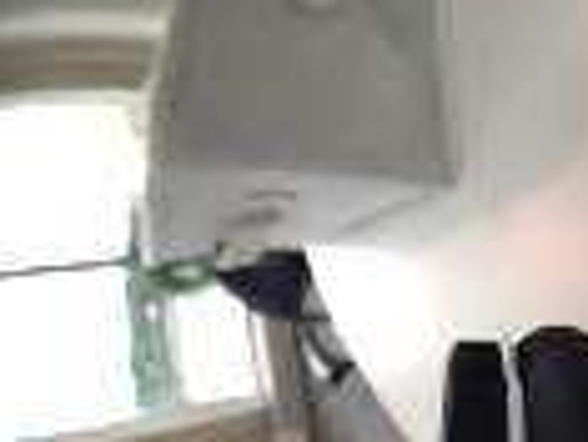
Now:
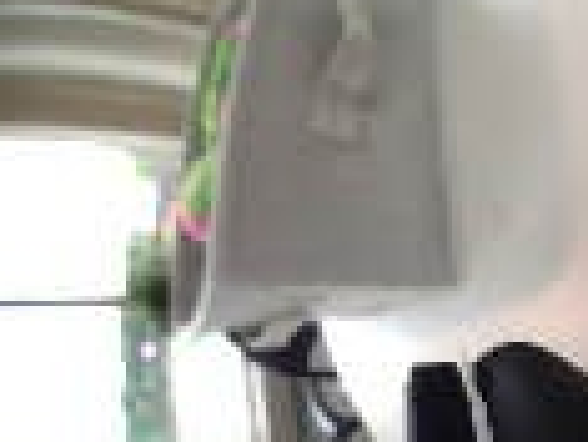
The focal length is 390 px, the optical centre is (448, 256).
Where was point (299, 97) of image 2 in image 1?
out of view
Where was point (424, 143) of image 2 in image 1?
[418, 26]
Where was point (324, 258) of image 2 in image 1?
[293, 137]
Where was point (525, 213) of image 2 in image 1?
[537, 86]
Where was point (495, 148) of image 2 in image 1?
[499, 19]
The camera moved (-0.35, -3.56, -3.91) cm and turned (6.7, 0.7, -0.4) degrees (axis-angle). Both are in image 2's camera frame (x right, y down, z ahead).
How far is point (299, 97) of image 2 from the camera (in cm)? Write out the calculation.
In image 1: out of view, so can't triangulate
Depth by eye ≈ 21.5 cm
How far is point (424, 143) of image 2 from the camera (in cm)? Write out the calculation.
In image 1: (418, 26)
Lens distortion: too large to triangulate
Depth by eye ≈ 27.6 cm
